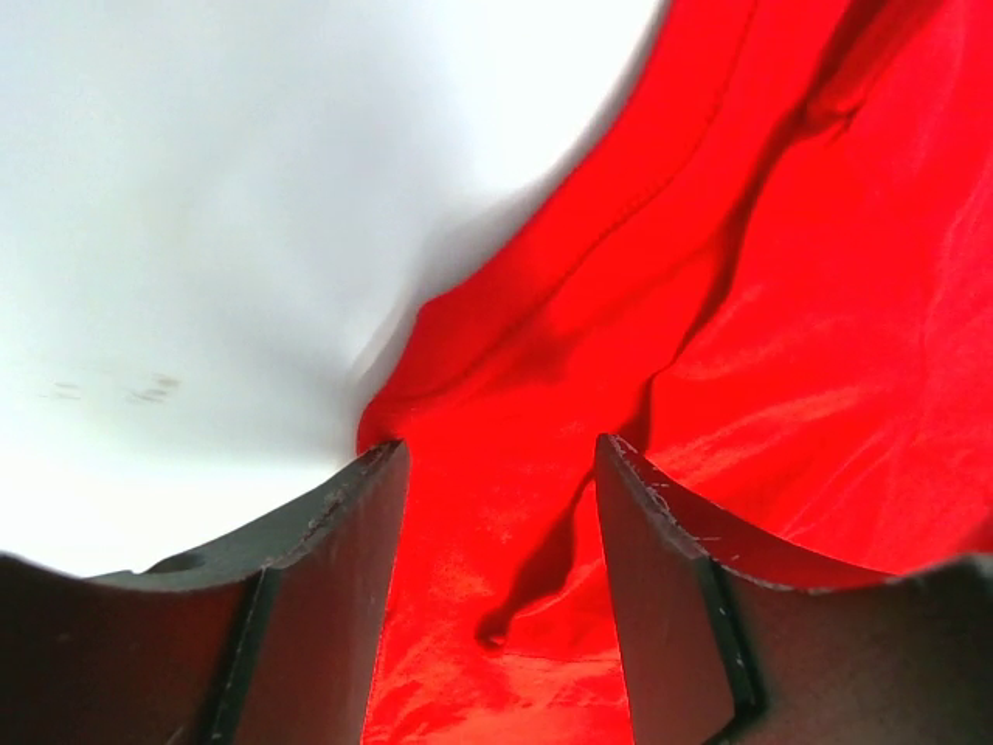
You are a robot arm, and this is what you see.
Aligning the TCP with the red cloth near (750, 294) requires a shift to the right.
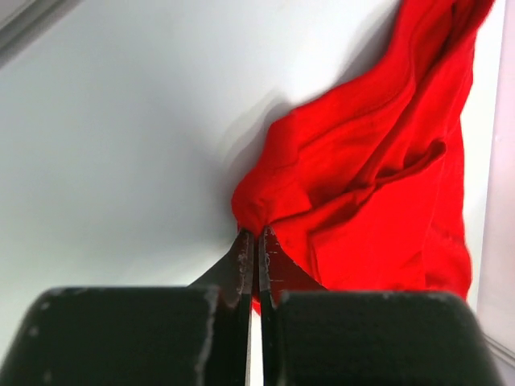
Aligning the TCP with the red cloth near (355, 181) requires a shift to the right.
